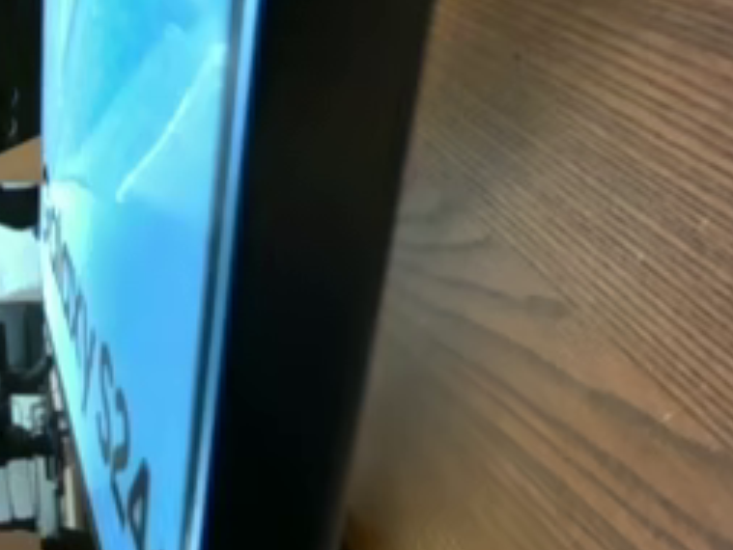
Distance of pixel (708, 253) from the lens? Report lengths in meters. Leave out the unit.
0.236

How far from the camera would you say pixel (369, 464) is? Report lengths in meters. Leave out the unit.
0.430

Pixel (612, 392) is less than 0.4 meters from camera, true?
Yes.

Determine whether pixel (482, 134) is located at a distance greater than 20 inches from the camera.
No.

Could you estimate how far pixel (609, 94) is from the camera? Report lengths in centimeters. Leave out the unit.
26.6

